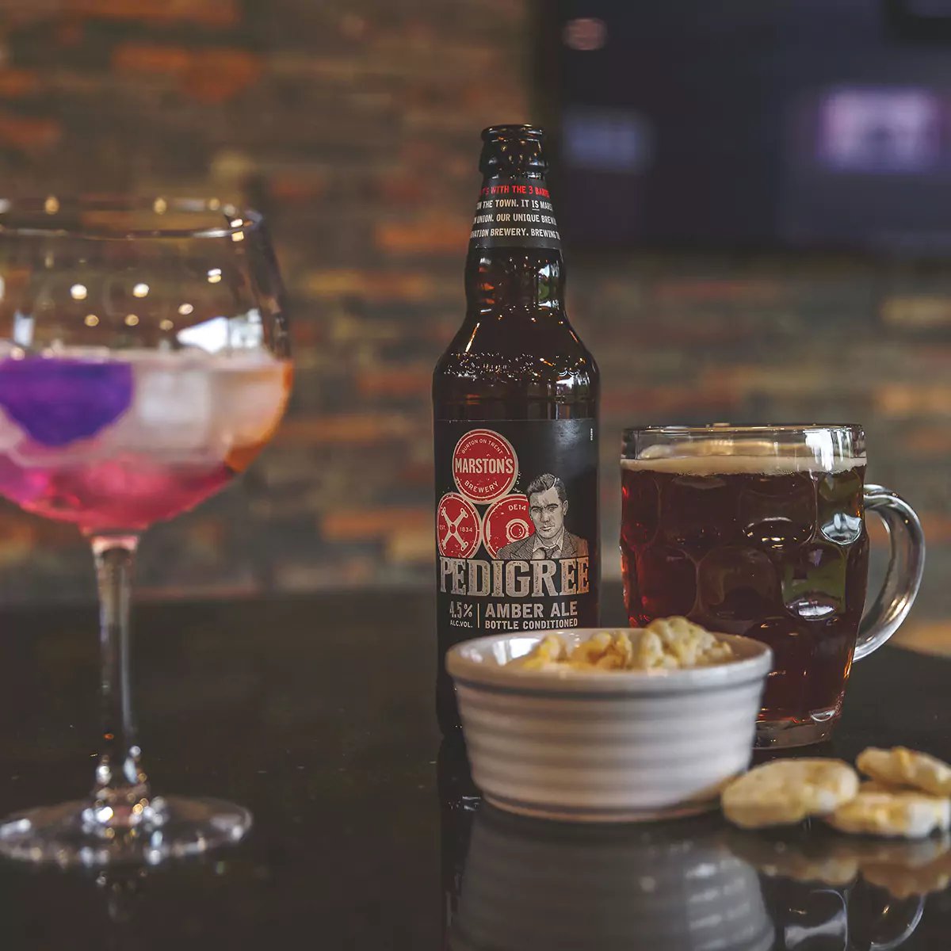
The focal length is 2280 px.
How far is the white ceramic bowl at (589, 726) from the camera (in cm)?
69.4
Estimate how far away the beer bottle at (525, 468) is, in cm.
81.8
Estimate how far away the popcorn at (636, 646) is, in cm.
72.8
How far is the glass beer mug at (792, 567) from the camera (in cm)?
80.8
